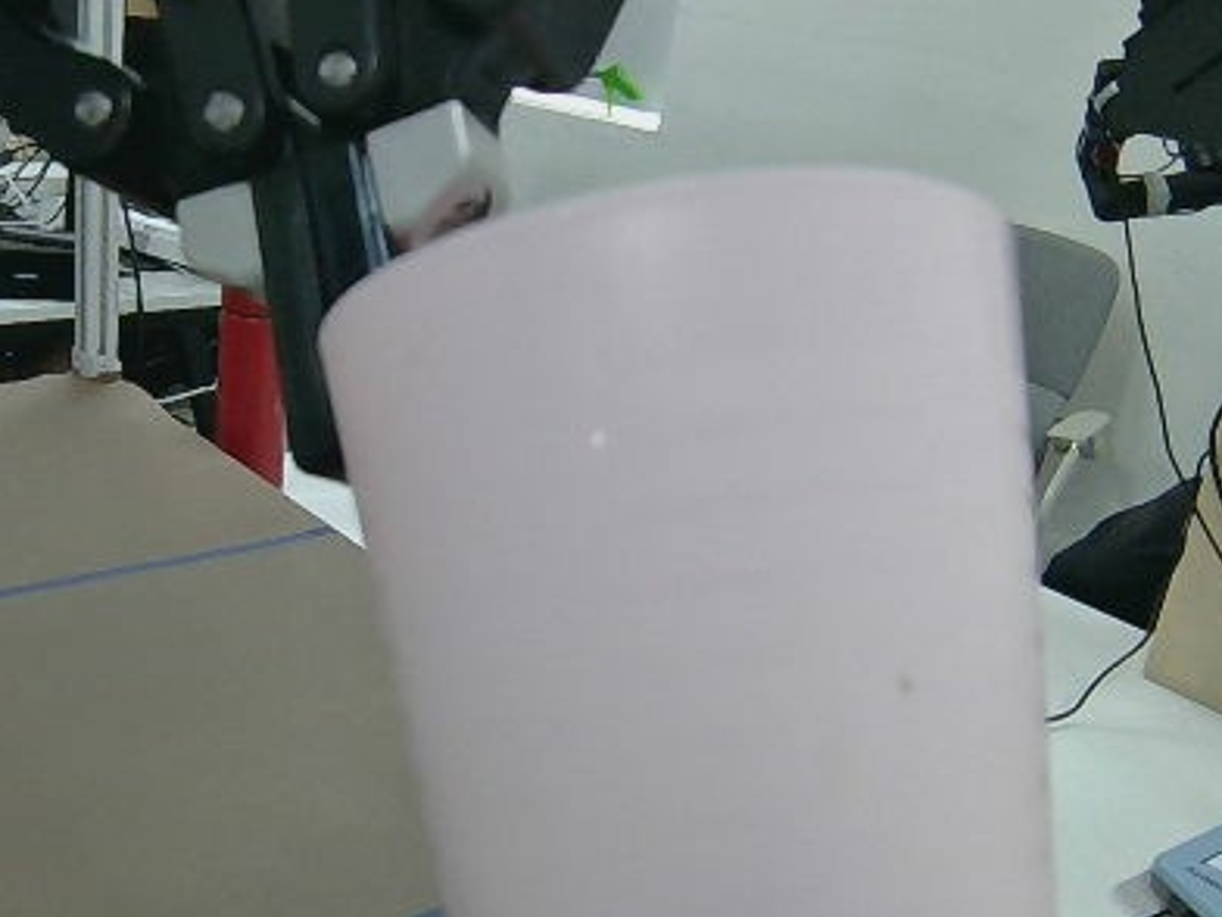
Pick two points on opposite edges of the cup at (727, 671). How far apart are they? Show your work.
True size: about 7.3 cm
Opposite edges: (408, 701), (1035, 644)
Size in the image = sqrt((1035 - 408)^2 + (701 - 644)^2) = 630 px
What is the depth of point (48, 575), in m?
0.963
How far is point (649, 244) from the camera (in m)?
0.147
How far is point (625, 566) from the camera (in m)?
0.151
